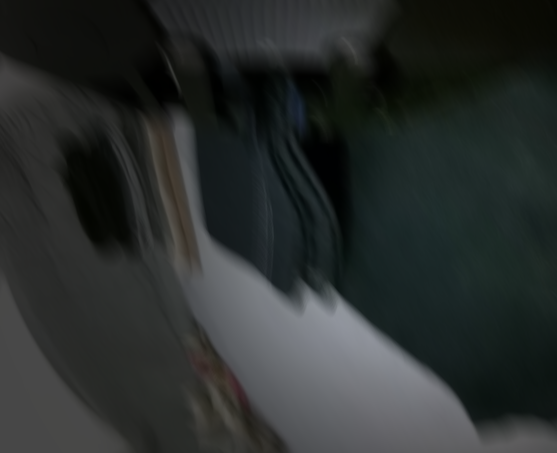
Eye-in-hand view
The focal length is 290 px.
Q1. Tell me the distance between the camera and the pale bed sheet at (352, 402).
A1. 26 centimetres

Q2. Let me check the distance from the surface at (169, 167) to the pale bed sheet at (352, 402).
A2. 50 centimetres

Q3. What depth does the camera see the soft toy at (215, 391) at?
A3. 89 centimetres

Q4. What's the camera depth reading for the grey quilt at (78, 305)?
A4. 79 centimetres

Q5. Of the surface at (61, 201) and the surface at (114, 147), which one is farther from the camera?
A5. the surface at (61, 201)

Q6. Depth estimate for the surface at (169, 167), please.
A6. 54 centimetres

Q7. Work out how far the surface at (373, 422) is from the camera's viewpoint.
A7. 24 centimetres

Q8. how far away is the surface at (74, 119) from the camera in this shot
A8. 62 centimetres

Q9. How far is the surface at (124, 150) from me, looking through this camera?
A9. 49 centimetres

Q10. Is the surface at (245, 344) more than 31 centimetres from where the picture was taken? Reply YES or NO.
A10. YES

